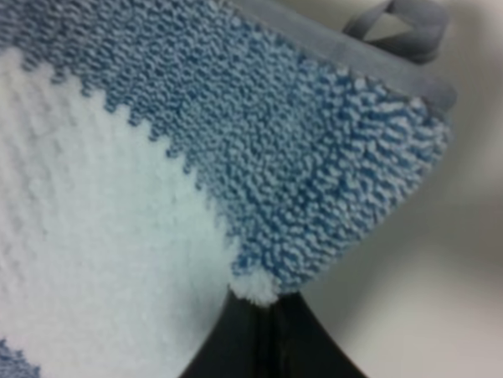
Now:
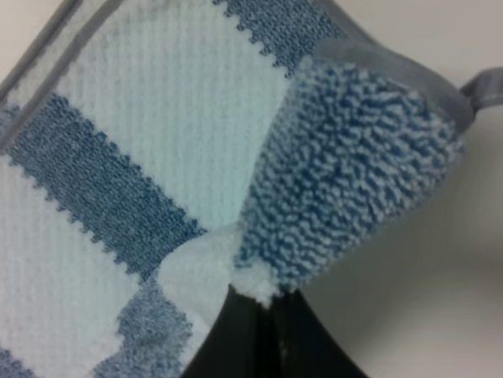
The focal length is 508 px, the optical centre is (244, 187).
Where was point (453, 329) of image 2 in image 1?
out of view
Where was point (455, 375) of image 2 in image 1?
out of view
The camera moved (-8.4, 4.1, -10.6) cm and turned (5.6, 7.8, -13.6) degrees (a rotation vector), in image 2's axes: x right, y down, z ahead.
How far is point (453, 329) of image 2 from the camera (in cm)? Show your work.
Match in image 1: out of view, so can't triangulate
Estimated depth ≈ 30.5 cm
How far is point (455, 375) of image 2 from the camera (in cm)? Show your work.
Match in image 1: out of view, so can't triangulate
Estimated depth ≈ 31.2 cm
